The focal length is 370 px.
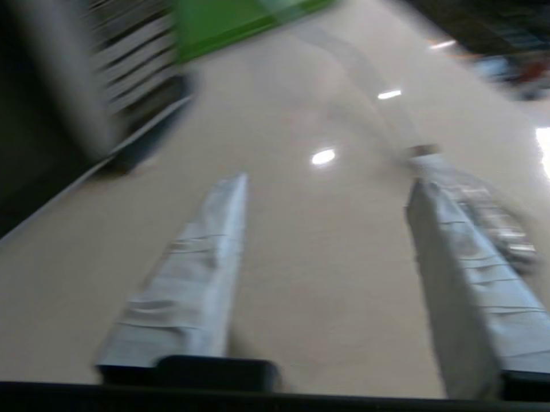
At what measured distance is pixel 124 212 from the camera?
0.421 meters

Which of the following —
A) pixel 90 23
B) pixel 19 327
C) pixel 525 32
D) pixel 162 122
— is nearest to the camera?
pixel 90 23

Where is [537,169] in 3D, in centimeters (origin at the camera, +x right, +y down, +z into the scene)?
(41.5, -5.9, 56.0)

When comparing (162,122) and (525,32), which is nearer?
(162,122)

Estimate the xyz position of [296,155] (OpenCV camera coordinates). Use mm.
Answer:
(29, -68, 497)

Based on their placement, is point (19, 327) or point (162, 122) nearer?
point (19, 327)

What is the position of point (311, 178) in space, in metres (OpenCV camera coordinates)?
(0.048, -0.036, 0.486)

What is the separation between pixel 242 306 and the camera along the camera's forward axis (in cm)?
39.9

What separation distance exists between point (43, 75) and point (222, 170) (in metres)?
0.223

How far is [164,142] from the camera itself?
1.541 ft

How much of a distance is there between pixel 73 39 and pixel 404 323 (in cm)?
42.0

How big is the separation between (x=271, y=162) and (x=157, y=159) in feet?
0.464

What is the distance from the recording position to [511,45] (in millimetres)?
923

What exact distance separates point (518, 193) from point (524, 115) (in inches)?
6.29

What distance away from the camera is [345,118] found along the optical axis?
0.537 m

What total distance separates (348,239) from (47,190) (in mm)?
330

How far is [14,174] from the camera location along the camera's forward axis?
31.7 centimetres

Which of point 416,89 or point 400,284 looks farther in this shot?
point 416,89

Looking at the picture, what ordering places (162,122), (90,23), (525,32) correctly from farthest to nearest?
(525,32), (162,122), (90,23)

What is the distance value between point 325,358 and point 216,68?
410 millimetres

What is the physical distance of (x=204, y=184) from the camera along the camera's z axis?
452 millimetres

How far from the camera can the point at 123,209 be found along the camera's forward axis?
423 mm

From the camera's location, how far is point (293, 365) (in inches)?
15.14
